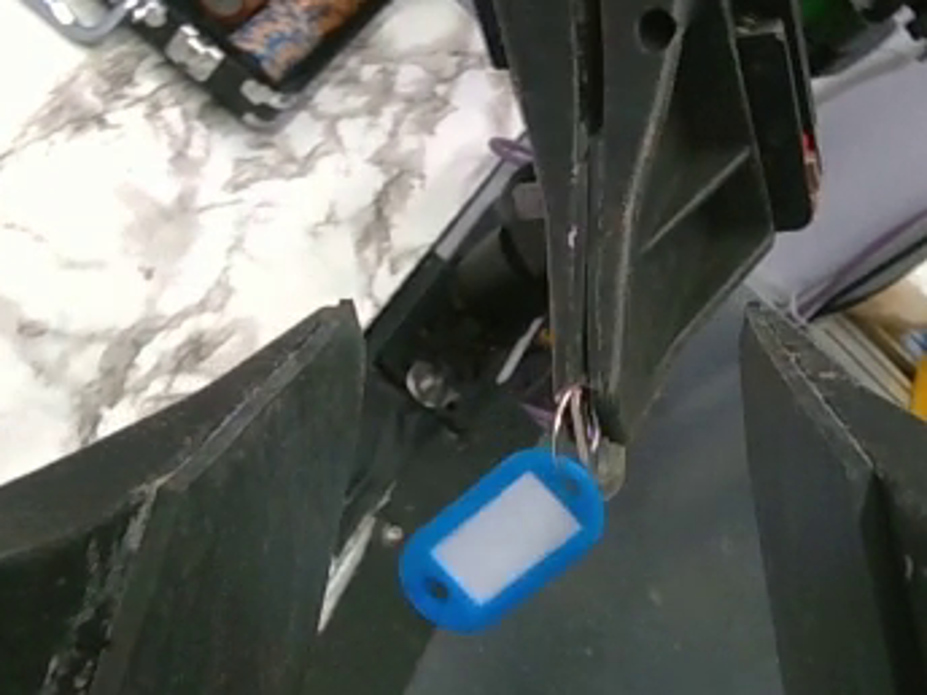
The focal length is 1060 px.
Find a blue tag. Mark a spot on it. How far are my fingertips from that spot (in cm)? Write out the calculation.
Where the fingertips would meet: pixel (549, 335), depth ≈ 14.9 cm
Blue tag: pixel (529, 513), depth ≈ 18.9 cm
Ahead = object depth - fingertip depth = 18.9 - 14.9 = 4.0 cm
Right of the fingertips ≈ -0.5 cm
Down from the fingertips ≈ 3.7 cm
Straight-line distance = √(ahead² + right² + down²) = √(4.0² + (-0.5)² + 3.7²) = 5.5 cm
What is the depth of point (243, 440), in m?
0.098
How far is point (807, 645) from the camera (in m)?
0.102
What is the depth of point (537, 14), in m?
0.224
